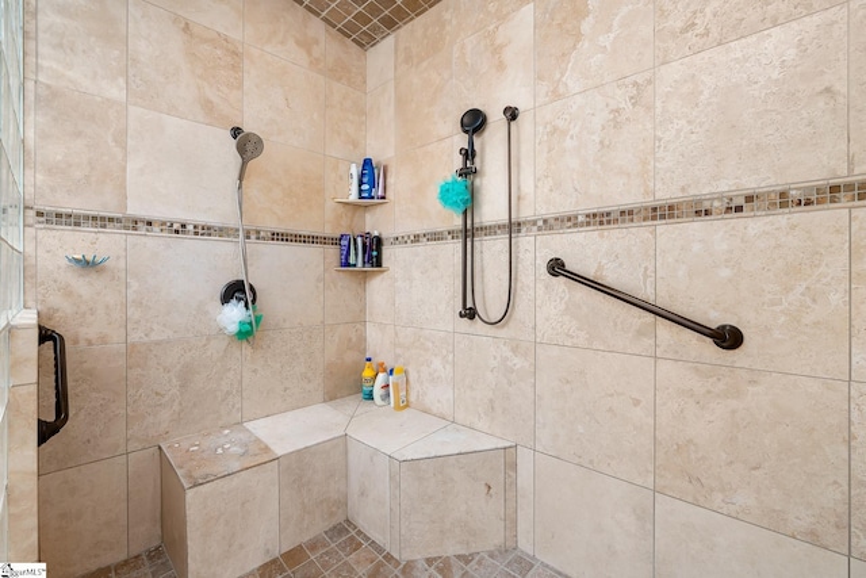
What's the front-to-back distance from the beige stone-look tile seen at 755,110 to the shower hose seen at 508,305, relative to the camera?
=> 0.45 m.
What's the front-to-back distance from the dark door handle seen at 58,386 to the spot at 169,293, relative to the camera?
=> 0.33 m.
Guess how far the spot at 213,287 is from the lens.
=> 1.68 m.
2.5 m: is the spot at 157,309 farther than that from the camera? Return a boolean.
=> False
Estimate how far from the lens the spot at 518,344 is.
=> 1.58 m.
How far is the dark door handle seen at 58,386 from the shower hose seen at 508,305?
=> 1.38 m.
